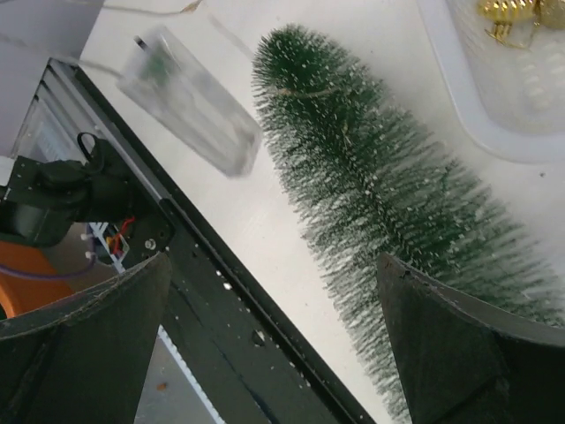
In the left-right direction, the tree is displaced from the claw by 69mm right.
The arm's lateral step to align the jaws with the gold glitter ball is 177mm right.
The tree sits 244mm from the camera.
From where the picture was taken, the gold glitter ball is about 220mm away.
